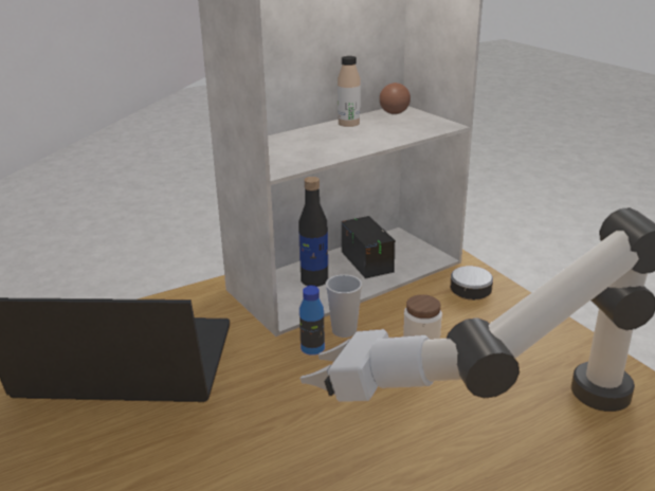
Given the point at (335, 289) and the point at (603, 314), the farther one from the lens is the point at (335, 289).
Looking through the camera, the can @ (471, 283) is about 1.38 meters away.
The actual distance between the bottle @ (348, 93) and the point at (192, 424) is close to 0.70 meters.
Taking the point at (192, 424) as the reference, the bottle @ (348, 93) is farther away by 0.27 meters.
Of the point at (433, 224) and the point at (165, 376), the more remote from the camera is the point at (433, 224).
